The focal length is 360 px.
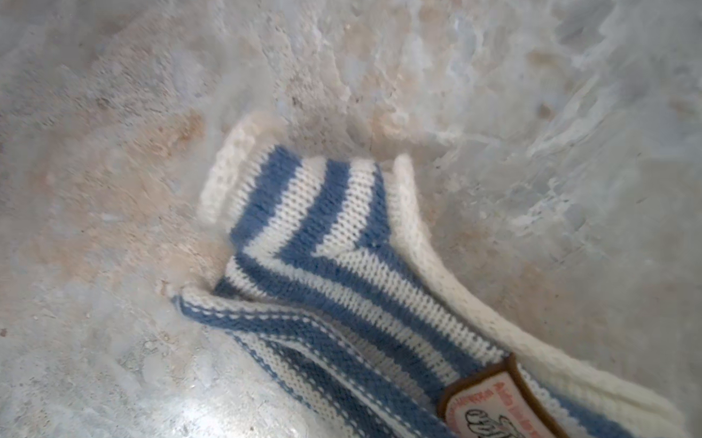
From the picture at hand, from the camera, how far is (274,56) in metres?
0.151

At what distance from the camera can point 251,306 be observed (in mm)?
111

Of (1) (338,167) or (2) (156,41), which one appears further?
(2) (156,41)

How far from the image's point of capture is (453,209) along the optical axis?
5.18 inches

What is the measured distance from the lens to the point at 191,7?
6.32 inches

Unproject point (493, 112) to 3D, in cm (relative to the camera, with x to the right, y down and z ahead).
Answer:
(4.9, -3.4, 13.5)

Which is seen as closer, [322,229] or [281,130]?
[322,229]

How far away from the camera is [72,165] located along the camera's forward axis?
159 millimetres

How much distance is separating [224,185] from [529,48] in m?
0.113

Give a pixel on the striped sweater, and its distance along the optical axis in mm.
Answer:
[339, 285], 114 mm

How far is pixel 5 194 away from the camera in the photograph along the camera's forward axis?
0.534 feet

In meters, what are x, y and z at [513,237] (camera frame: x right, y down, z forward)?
(0.056, 0.007, 0.127)

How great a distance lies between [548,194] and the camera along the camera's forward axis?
0.128m

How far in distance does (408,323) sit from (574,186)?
7.2 cm

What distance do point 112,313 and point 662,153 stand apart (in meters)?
0.211

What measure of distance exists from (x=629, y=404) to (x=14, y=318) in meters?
0.238

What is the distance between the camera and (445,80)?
0.139m
